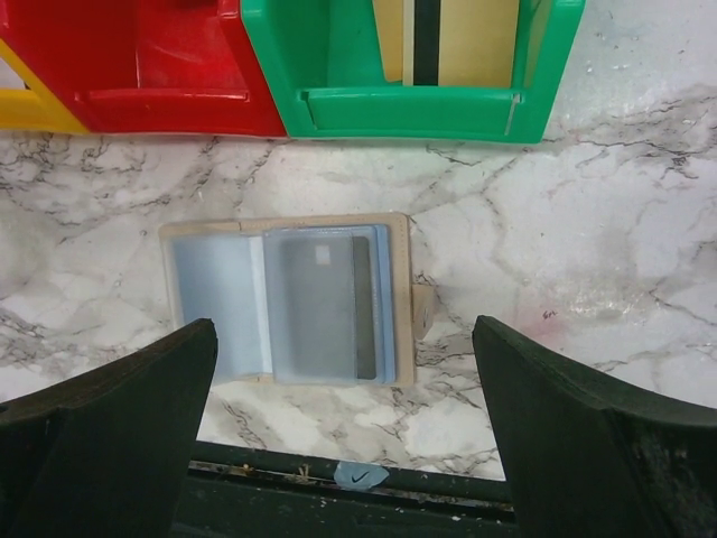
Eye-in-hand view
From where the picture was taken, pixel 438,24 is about 21 centimeters away.
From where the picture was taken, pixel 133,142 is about 28 centimeters away.
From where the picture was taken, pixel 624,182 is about 22 centimeters away.
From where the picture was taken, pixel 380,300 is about 25 centimeters away.
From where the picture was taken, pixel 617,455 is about 7 centimeters away.
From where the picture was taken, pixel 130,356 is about 11 centimeters away.
